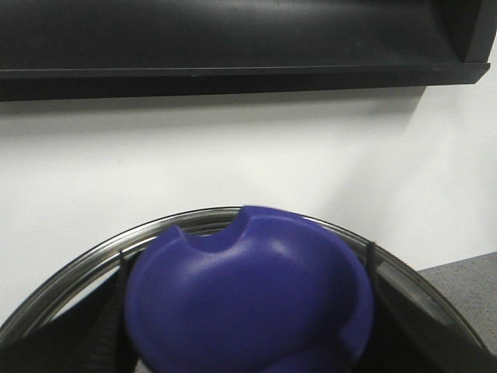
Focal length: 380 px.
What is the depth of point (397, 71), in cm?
38.0
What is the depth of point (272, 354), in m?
0.079
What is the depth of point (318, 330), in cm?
8.2
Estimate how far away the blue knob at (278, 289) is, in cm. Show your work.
Actual size ≈ 5.1 cm
Edges: (126, 289), (370, 289)
Apparent size = 370 - 126 = 244 px
Depth = focal length · actual size / apparent size = 380 · 5.1 / 244 = 7.9 cm
